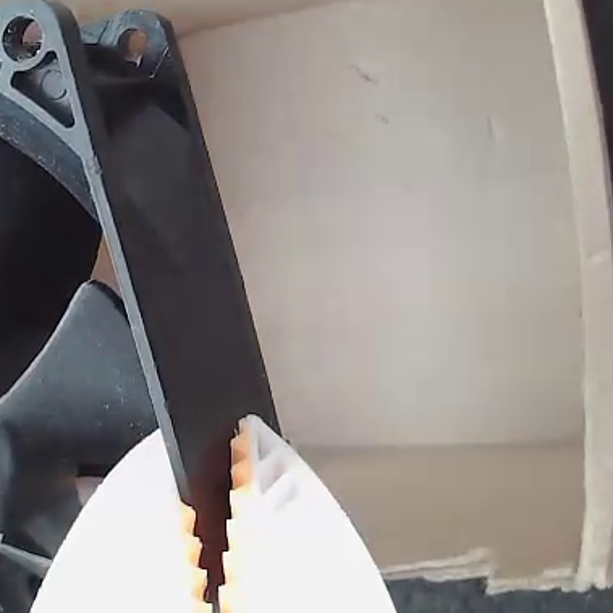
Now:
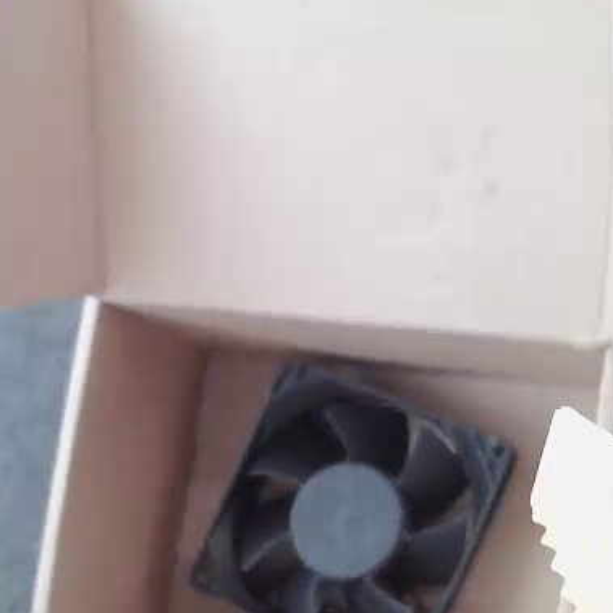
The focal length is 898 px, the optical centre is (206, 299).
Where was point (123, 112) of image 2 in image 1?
out of view
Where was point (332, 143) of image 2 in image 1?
out of view
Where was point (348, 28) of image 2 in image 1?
out of view
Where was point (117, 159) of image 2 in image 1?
out of view
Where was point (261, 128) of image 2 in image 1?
out of view
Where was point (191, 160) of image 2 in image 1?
out of view
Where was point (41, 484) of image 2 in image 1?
out of view
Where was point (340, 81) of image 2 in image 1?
out of view
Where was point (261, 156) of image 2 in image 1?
out of view
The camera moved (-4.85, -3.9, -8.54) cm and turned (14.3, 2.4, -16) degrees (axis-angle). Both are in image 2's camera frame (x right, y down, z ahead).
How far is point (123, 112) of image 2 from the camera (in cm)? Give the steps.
In image 1: out of view, so can't triangulate
Estimated depth ≈ 26.9 cm
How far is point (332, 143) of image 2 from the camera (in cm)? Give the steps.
In image 1: out of view, so can't triangulate
Estimated depth ≈ 24.3 cm
